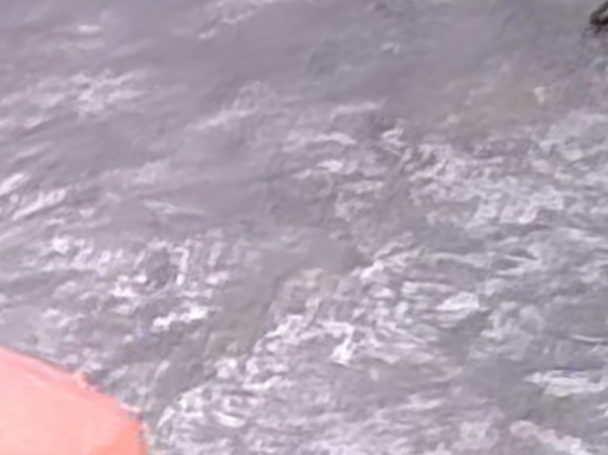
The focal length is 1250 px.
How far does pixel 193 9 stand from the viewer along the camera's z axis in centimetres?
96.7

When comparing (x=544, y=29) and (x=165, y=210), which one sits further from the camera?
(x=544, y=29)

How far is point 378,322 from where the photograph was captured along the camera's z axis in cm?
85.0

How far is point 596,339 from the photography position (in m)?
0.850

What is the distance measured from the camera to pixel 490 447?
2.648ft

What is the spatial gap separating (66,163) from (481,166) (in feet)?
0.986

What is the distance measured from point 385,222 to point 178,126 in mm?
171

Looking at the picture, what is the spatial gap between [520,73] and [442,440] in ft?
1.016

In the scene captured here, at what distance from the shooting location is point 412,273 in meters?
0.868

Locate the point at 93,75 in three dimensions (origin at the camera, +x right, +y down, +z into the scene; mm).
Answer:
(-157, -114, 941)

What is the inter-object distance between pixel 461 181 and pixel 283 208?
0.131 meters

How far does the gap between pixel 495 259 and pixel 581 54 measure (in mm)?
198

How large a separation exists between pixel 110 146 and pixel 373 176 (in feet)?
0.632

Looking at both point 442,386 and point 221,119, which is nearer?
point 442,386

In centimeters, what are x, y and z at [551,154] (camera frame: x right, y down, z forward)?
(18.3, -5.4, 91.8)

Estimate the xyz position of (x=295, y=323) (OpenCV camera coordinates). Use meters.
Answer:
(-0.006, 0.066, 0.848)

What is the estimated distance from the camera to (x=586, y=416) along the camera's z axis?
82.0 cm

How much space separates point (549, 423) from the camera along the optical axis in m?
0.817

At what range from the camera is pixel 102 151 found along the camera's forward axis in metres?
0.915

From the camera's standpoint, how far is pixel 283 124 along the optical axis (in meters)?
0.923
